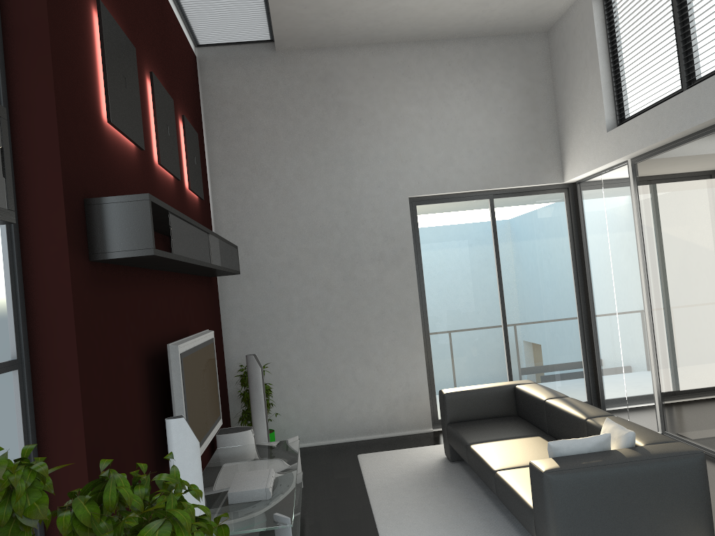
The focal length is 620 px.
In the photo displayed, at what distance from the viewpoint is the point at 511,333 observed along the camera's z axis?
729 cm

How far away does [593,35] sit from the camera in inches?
245

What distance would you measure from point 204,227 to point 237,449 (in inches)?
80.2

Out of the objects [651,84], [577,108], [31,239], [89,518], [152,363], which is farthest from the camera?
[577,108]

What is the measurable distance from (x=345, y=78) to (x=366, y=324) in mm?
2841

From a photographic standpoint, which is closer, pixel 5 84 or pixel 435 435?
pixel 5 84

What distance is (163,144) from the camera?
4.60m

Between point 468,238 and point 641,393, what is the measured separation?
8.12ft

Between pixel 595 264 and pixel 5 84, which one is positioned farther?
pixel 595 264

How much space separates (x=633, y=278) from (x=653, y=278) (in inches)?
14.7

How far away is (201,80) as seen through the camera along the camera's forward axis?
7.01 meters

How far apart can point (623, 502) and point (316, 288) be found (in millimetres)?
4307

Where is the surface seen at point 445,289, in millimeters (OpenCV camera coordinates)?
(1032, 249, 7232)

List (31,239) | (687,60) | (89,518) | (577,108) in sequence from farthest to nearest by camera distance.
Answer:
(577,108), (687,60), (31,239), (89,518)

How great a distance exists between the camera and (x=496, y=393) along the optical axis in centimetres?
579

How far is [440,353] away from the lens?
7200mm

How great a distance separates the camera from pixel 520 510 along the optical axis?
3.68 metres

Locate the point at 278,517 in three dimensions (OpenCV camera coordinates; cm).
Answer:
(-46, 144, 358)

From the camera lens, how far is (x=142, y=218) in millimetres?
2980

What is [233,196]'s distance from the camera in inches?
275

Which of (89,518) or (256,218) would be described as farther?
(256,218)

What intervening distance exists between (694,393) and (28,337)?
5.19 metres

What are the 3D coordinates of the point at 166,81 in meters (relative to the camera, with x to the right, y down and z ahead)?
(-1.61, -1.57, 5.20)
